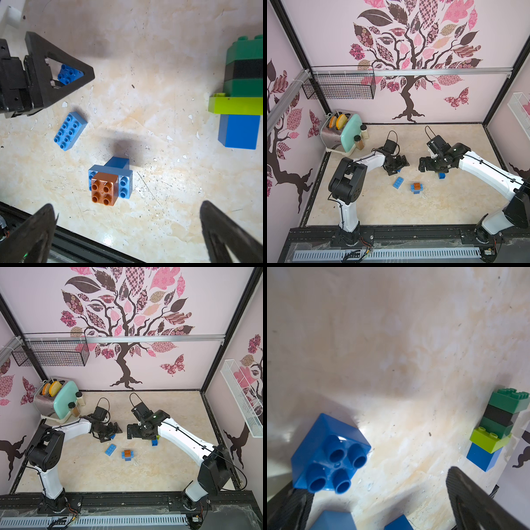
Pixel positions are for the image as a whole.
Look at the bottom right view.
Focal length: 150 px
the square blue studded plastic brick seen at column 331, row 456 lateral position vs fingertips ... left: 0.024 meters
